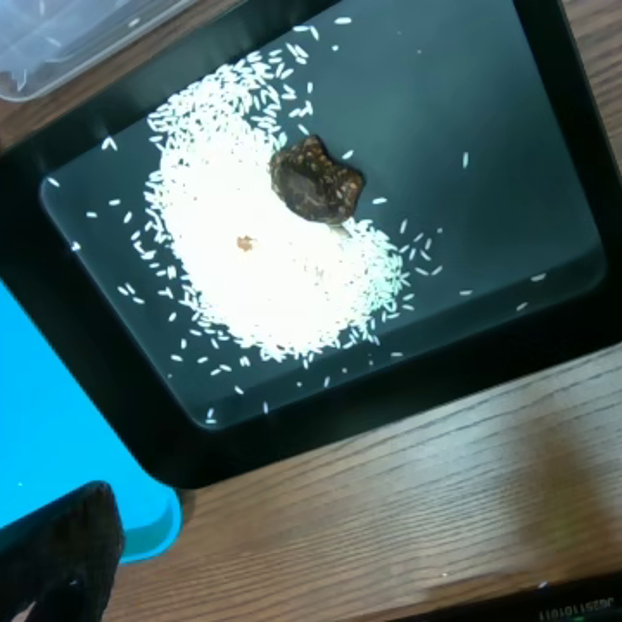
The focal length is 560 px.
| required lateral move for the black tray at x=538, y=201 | Right |
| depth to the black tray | 26.0 cm |
